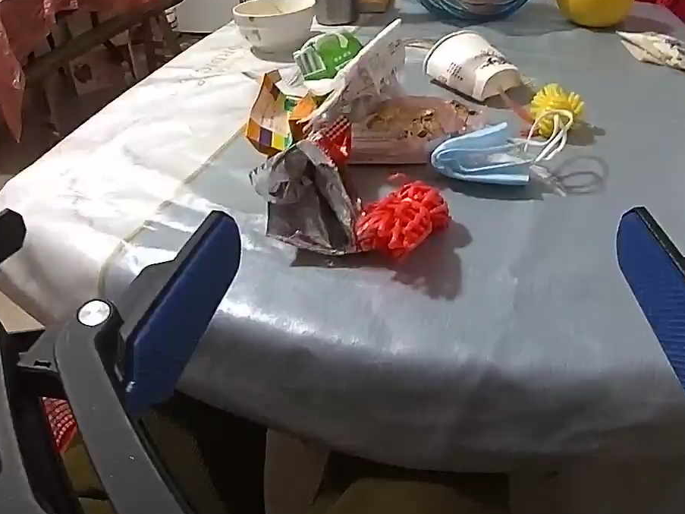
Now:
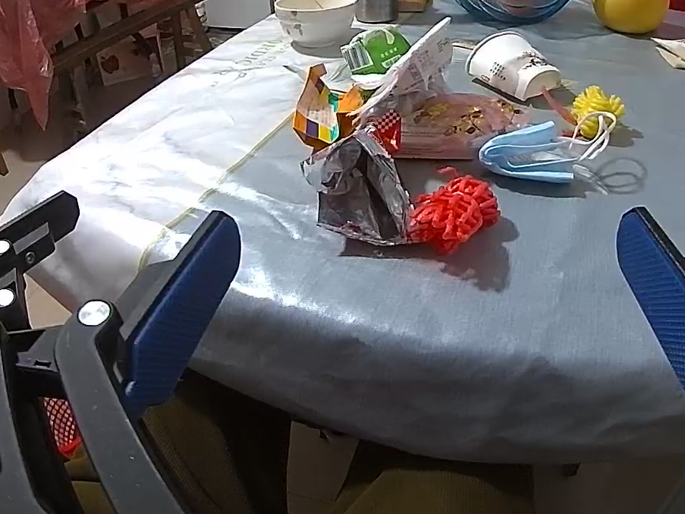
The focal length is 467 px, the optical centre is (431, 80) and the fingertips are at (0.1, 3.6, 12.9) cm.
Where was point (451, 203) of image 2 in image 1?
[398, 211]
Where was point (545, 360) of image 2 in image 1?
[497, 369]
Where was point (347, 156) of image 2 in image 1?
[294, 165]
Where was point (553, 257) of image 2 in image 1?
[507, 262]
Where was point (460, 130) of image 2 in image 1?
[411, 135]
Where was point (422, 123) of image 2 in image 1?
[375, 128]
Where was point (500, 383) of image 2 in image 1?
[454, 393]
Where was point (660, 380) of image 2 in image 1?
[624, 388]
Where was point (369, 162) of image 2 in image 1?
[315, 171]
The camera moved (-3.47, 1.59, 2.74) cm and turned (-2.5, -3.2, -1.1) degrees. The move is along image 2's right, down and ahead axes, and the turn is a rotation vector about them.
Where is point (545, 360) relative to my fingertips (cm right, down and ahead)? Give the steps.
Match in image 1: (497, 369)
Lens distortion: too large to triangulate
Depth by eye ≈ 20.2 cm
Right of the camera ≈ 5.8 cm
Down from the camera ≈ 14.3 cm
From the fingertips = (right, down, depth) − fingertips = (5.8, 14.3, 20.2) − (0.1, 3.6, 12.9) = (5.7, 10.7, 7.3) cm
Would the fingertips close on that exact spot? no
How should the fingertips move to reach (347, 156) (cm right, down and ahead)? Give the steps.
Match in image 1: (294, 165)
Lens distortion: too large to triangulate
Depth by eye ≈ 28.0 cm
Right of the camera ≈ -5.1 cm
Down from the camera ≈ 4.7 cm
From the fingertips = (right, down, depth) − fingertips = (-5.1, 4.7, 28.0) − (0.1, 3.6, 12.9) = (-5.2, 1.1, 15.1) cm
Would the fingertips close on that exact spot? no
